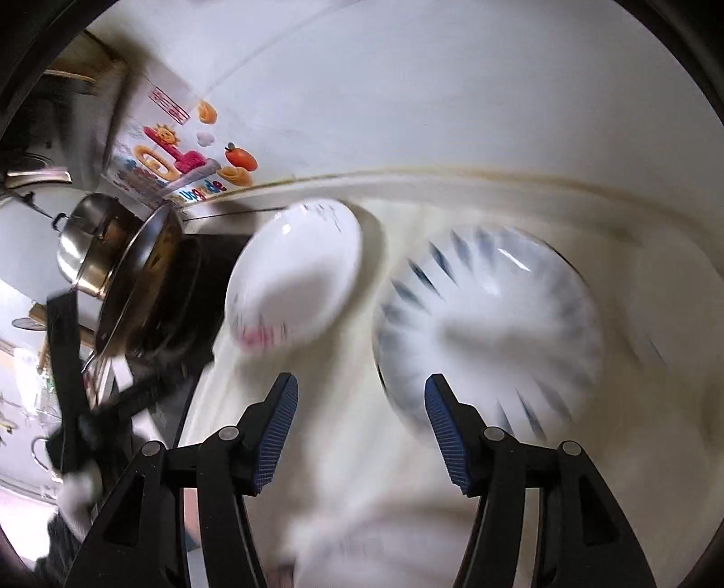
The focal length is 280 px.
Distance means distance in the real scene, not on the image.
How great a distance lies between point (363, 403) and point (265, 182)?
0.372m

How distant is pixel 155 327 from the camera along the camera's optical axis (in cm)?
33.9

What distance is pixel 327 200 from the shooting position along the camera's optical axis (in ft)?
1.104

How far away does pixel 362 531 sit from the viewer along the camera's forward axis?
19.5 centimetres

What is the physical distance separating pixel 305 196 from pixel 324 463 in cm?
35.1

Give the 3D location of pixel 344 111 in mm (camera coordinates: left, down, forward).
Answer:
(15, -189, 223)

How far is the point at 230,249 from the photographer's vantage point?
467 mm

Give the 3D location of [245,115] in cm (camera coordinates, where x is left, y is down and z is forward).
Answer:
(13.9, -23.2, 26.0)

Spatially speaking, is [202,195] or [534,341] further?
[202,195]

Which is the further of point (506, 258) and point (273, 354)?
point (273, 354)

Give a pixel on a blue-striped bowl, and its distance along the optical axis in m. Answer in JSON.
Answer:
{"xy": [489, 330], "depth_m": 0.221}

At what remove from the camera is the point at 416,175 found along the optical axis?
0.271 m

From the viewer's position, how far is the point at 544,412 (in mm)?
173

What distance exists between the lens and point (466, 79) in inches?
5.68

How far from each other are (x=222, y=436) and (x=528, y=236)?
9.94 inches

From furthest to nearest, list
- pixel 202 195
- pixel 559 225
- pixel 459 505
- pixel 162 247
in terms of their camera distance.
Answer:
pixel 202 195
pixel 162 247
pixel 559 225
pixel 459 505

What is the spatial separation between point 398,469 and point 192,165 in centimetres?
57.8

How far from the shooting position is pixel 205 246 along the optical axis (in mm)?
528
